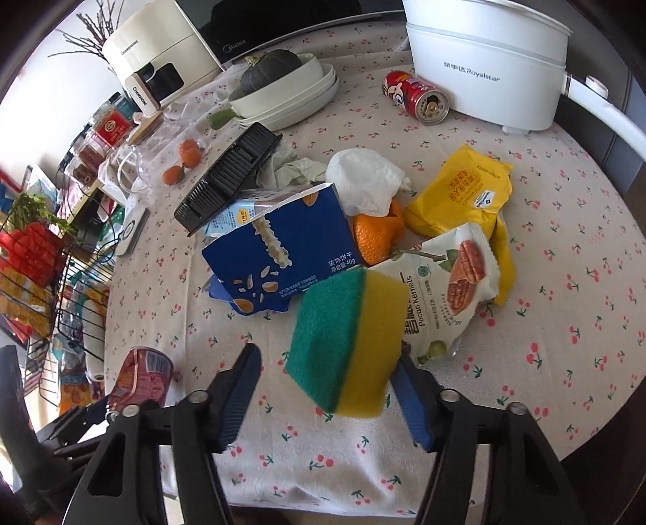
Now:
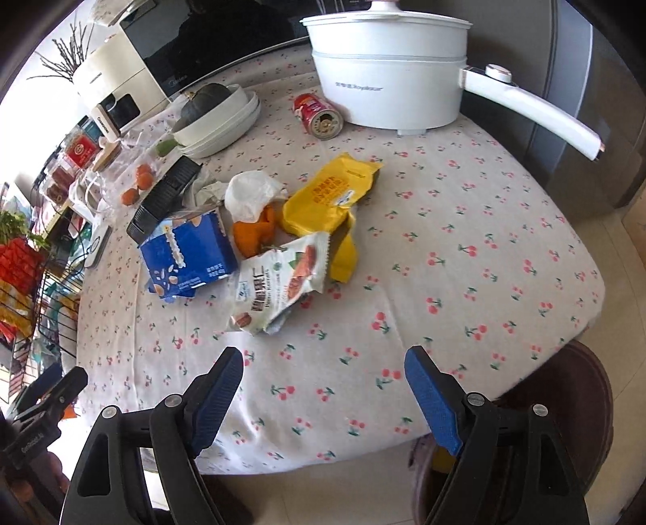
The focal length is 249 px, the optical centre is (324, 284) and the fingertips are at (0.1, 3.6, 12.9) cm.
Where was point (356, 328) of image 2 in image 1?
[512, 361]
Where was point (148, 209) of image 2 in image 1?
[212, 186]
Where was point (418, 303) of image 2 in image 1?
[562, 333]
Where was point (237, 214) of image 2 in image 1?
[354, 202]
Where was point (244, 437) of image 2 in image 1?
[369, 497]
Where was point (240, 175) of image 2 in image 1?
[345, 152]
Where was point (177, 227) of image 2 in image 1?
[274, 210]
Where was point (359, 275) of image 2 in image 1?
[511, 297]
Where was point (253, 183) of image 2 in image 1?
[368, 163]
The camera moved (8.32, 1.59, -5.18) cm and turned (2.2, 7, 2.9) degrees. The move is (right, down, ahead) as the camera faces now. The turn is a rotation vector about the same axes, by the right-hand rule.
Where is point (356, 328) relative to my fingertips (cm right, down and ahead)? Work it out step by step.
Match in image 1: (512, 361)
Lens distortion: too large to triangulate
Depth: about 18.4 cm
Right of the camera = (x - centre x) * depth / focal length = (356 - 324) * 18.4 / 249 = 2.4 cm
Down from the camera = (y - centre y) * depth / focal length = (328 - 284) * 18.4 / 249 = 3.3 cm
Offset = (right, down, depth) - fingertips = (2.4, 3.3, 18.4) - (0.1, 3.6, 12.9) = (2.3, -0.3, 5.5) cm
Would closing now pinch that exact spot? no
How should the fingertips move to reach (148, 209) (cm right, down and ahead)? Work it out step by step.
Match in image 1: (212, 186)
Lens distortion: too large to triangulate
Depth: about 21.8 cm
Right of the camera: about -19.7 cm
Down from the camera: about -8.3 cm
Offset = (right, down, depth) - fingertips = (-19.7, -8.3, 21.8) - (0.1, 3.6, 12.9) = (-19.8, -11.9, 8.9) cm
Would closing now pinch that exact spot? no
